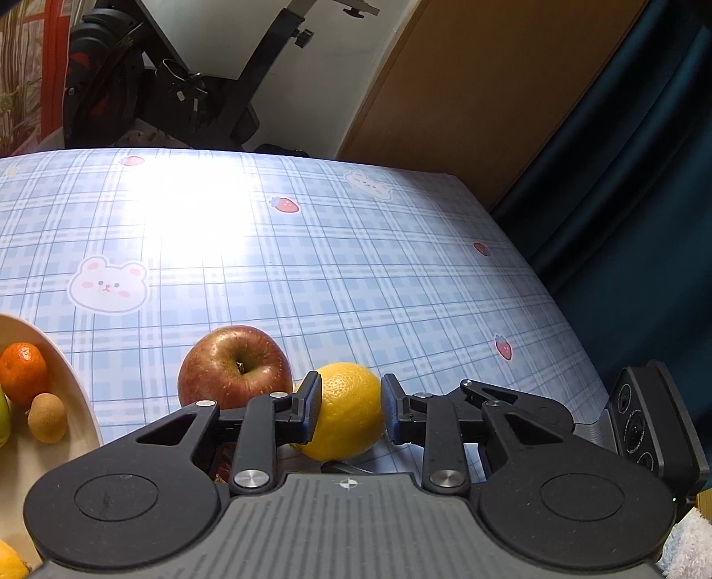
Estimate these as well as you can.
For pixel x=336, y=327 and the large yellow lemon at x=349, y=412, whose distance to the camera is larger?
Farther: pixel x=336, y=327

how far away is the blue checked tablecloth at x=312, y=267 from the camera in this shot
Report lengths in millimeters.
I'd estimate 257 mm.

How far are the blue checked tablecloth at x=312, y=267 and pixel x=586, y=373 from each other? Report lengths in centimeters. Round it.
Approximately 36 cm.

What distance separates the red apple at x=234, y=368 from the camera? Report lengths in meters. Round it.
0.14 m, roughly.

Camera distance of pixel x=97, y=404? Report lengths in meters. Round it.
Around 0.13 m.

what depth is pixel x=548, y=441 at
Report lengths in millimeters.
Around 71 mm.

